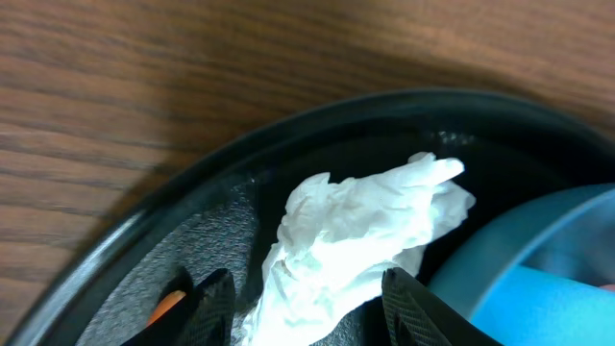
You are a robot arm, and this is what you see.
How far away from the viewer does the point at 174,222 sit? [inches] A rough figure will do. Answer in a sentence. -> The distance from the camera to the point at 174,222 is 4 inches.
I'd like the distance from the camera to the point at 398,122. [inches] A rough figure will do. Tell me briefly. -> The point at 398,122 sits 5 inches from the camera.
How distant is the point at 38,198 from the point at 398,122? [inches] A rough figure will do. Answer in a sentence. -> A straight line from the point at 398,122 to the point at 38,198 would be 5 inches long.
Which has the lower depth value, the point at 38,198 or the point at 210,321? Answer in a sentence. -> Comparing how far the point at 38,198 and the point at 210,321 are from the camera, the nearer is the point at 210,321.
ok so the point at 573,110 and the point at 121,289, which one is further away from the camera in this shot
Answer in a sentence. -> Ranking the point at 573,110 and the point at 121,289 by depth, the farther comes out as the point at 573,110.
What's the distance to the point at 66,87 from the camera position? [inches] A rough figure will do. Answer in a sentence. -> The point at 66,87 has a depth from the camera of 4 inches.
